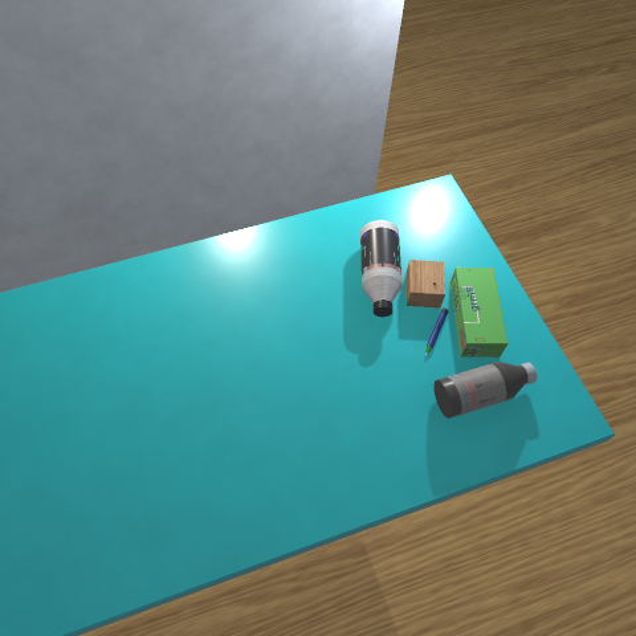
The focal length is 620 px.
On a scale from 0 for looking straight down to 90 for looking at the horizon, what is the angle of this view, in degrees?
Approx. 31°
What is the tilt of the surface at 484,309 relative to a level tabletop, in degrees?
Approx. 0°
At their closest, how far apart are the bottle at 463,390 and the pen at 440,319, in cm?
Approx. 5 centimetres
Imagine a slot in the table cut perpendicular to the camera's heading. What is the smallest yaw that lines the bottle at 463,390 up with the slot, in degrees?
Approx. 18°
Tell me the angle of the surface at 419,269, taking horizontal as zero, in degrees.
Approx. 0°
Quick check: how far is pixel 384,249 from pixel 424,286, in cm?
Approx. 8 centimetres
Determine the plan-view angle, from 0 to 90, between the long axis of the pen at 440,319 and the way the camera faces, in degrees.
Approx. 22°
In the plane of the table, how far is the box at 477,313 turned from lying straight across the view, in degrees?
Approx. 90°
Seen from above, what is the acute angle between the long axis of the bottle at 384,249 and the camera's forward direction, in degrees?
Approx. 2°
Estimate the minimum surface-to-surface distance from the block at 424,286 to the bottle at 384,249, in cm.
Approx. 1 centimetre
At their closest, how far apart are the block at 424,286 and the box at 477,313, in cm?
Approx. 2 centimetres
